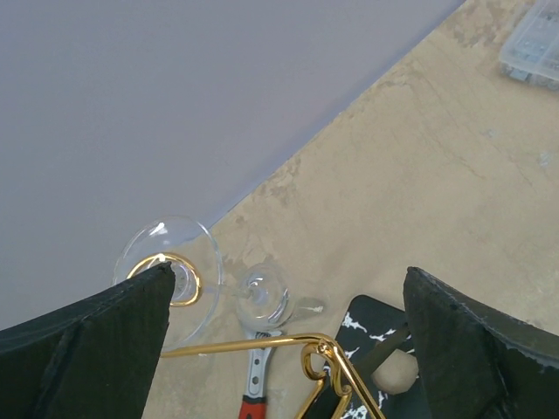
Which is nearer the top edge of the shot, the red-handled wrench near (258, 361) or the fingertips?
The fingertips
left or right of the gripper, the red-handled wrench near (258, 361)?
Left
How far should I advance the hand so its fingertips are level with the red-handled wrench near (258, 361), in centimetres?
8.8 centimetres
